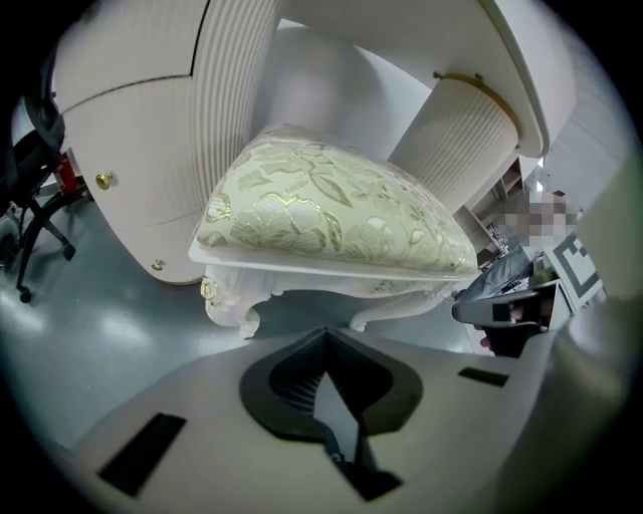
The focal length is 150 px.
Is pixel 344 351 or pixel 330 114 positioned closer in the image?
pixel 344 351

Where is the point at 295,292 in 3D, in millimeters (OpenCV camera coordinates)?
(-82, 116, 466)

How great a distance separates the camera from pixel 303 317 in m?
0.425

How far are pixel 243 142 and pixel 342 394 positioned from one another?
0.392m

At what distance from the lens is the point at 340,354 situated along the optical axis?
0.283 ft

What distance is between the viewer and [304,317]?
42.7 centimetres

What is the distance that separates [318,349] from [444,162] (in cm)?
50.0

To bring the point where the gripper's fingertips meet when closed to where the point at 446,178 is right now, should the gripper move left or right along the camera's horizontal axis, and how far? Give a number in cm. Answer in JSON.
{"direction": "right", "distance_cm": 34.5}

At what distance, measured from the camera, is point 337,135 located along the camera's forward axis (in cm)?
55.6

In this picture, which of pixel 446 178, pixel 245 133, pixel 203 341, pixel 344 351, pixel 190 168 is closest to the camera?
pixel 344 351

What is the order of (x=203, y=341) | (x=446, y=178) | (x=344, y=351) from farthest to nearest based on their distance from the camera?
1. (x=446, y=178)
2. (x=203, y=341)
3. (x=344, y=351)

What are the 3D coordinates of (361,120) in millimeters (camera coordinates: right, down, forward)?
(168, -581, 512)

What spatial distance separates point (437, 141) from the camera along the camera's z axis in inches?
10.89

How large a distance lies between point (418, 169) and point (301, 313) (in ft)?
1.748

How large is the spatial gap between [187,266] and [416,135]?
0.720m

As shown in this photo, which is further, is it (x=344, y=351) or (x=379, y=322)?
(x=379, y=322)

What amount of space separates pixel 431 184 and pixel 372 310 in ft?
1.319

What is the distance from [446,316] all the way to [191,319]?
112.3 cm

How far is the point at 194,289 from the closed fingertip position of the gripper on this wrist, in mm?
431

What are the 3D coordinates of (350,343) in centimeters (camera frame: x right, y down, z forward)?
(1.7, 5.2, 8.2)

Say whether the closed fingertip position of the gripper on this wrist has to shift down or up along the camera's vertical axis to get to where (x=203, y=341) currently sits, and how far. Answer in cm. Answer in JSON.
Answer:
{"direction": "down", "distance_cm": 15.5}

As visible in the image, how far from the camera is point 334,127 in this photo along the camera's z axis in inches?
20.91

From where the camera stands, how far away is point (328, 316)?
1.493 feet

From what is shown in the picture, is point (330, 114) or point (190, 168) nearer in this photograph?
point (190, 168)

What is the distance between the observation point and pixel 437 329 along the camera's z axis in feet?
1.977

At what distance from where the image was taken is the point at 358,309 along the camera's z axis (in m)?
0.508

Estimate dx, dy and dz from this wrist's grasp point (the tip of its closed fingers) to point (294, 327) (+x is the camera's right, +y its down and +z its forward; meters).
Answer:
(-0.083, 0.147, 0.286)
